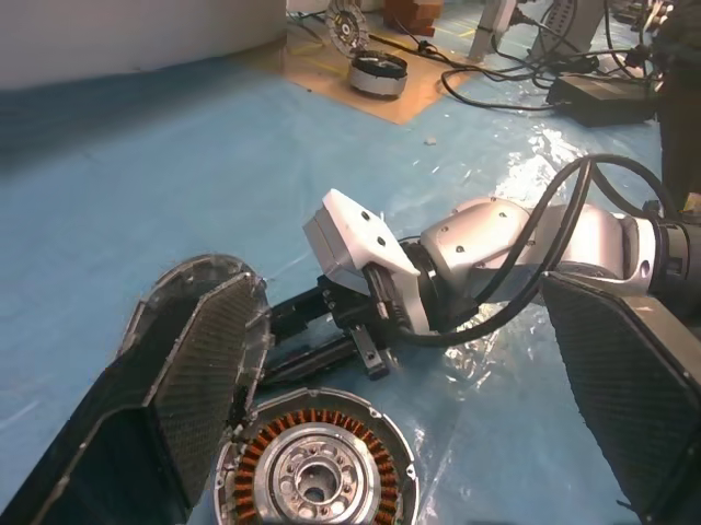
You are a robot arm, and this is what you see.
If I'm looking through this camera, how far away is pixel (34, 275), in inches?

12.4 inches

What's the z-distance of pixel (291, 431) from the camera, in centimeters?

21.9 centimeters

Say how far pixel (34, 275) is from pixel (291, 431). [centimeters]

23.9 centimeters

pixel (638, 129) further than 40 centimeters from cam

Yes

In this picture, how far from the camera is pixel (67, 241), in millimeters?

346 millimeters

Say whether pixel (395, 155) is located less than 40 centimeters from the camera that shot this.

No

